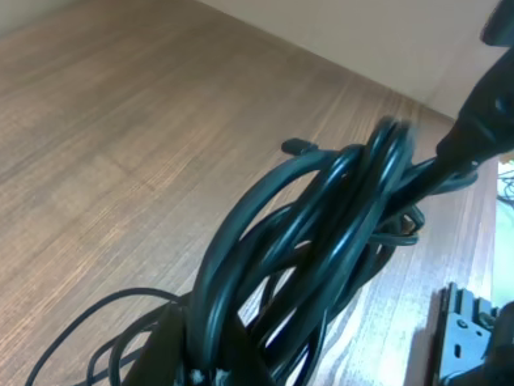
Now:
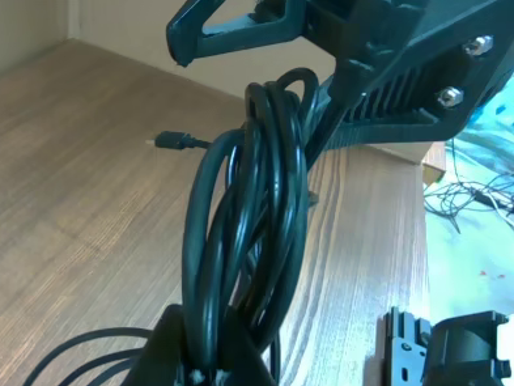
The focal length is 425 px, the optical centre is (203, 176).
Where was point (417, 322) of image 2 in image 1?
[477, 301]
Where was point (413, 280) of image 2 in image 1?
[476, 259]
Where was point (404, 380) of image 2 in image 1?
[457, 356]
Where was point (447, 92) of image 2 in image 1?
moved
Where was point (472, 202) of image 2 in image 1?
out of view
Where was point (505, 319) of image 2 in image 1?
out of view
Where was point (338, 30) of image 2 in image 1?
moved
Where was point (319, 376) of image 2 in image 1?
[365, 339]
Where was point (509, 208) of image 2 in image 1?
out of view
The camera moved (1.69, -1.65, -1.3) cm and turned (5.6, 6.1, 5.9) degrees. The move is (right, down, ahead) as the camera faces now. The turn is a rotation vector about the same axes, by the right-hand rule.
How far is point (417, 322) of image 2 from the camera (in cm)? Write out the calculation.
Same point in image 1: (477, 301)
Lens distortion: small
Corrected for the turn = (477, 301) rotated by (-5.6, -6.1, -5.9) degrees = (437, 312)
Parallax in x = 437 − 417 = 20 px
Pixels from centre = 437 − 203 = 234 px
Depth = (focal length × move right − pixels from centre × move ahead) / parallax = (425 × 1.69 − 234 × (-1.3)) / 20 = (718.25 − (-304.2)) / 20 = 1022.45 / 20 = 51.1 cm
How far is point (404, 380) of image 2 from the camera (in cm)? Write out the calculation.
Same point in image 1: (457, 356)
Lens distortion: small
Corrected for the turn = (457, 356) rotated by (-5.6, -6.1, -5.9) degrees = (427, 370)
Parallax in x = 427 − 404 = 23 px
Pixels from centre = 427 − 203 = 224 px
Depth = (focal length × move right − pixels from centre × move ahead) / parallax = (425 × 1.69 − 224 × (-1.3)) / 23 = (718.25 − (-291.2)) / 23 = 1009.45 / 23 = 43.9 cm
